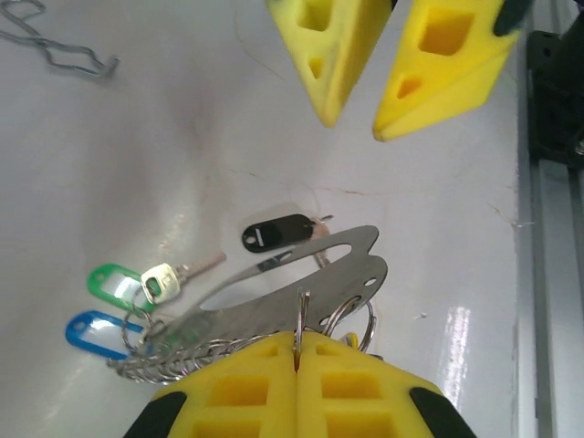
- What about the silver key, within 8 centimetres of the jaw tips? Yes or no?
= no
